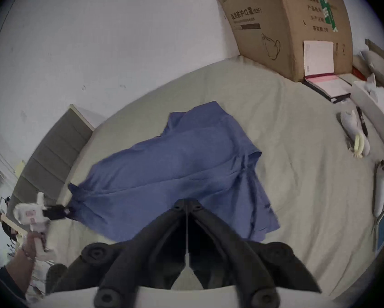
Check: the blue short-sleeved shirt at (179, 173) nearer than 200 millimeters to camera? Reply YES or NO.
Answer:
NO
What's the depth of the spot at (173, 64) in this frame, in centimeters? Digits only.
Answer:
77.2
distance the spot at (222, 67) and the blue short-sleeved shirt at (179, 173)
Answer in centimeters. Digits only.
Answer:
69.7
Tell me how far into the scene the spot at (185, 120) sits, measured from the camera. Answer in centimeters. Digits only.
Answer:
39.2
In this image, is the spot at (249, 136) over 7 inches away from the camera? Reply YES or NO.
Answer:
YES
